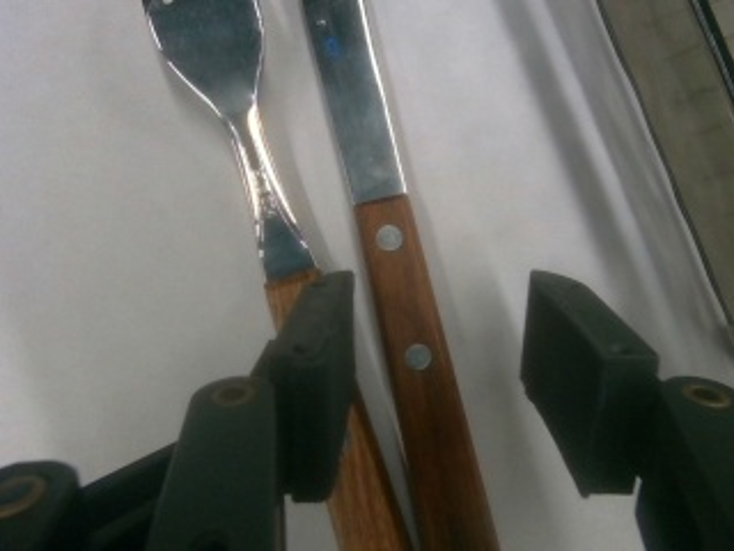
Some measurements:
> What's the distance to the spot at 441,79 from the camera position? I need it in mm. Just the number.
124
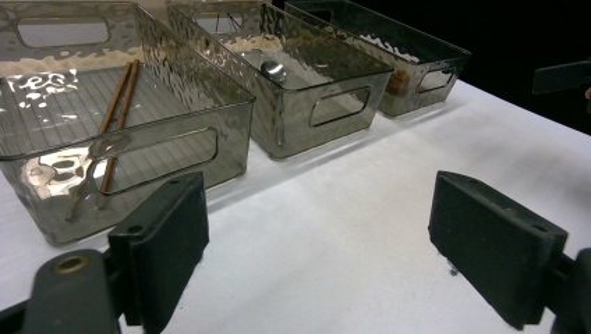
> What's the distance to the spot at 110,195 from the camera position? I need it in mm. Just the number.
192
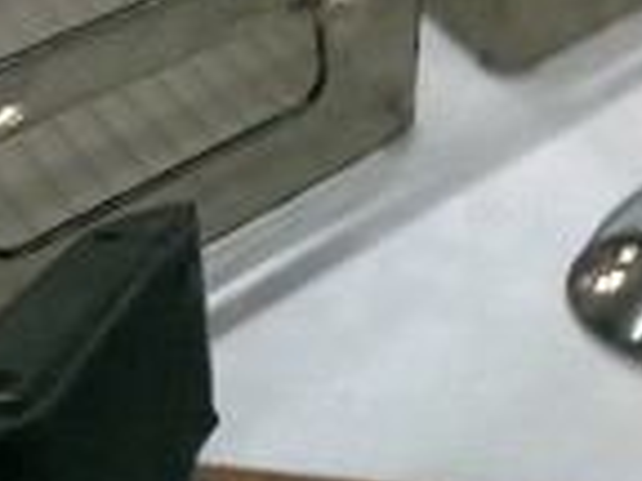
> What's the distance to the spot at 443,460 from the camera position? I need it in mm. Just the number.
208
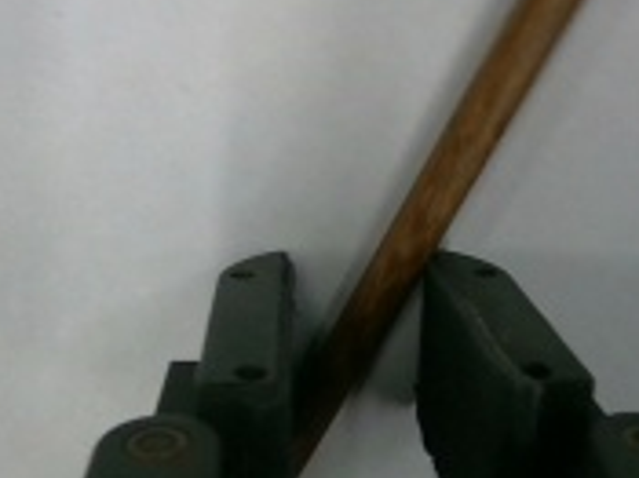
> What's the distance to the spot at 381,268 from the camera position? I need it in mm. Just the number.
106
